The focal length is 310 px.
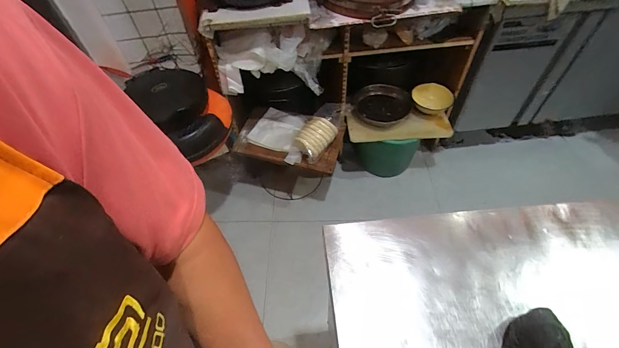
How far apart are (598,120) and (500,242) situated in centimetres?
119.5

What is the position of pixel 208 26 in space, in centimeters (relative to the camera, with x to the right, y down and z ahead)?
(-29.2, -42.9, 90.2)

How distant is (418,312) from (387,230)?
0.453 feet

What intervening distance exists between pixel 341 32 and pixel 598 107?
1112 millimetres

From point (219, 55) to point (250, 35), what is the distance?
0.147 metres

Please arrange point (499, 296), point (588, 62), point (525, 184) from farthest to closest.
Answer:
point (525, 184) > point (588, 62) > point (499, 296)

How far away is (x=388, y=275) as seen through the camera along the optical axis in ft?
1.648

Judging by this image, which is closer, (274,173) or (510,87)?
(510,87)

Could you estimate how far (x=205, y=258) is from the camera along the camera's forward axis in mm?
319

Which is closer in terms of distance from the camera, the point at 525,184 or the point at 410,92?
the point at 410,92

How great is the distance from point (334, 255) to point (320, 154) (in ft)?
2.588

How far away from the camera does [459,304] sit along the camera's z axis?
46.7 centimetres

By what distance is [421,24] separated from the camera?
902mm

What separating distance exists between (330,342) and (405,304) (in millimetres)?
747

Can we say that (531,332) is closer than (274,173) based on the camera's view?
Yes

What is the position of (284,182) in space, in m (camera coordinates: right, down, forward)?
(-0.124, 0.041, 1.546)

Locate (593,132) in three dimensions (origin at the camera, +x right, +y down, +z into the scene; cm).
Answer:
(118.7, -17.4, 130.1)

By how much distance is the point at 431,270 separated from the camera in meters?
0.505

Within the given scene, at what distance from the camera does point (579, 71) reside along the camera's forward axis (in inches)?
45.84

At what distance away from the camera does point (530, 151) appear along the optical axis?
141.0cm

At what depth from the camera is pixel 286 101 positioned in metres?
1.377

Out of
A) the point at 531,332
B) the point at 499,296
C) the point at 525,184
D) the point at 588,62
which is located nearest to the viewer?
the point at 531,332

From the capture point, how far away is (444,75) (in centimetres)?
116.7
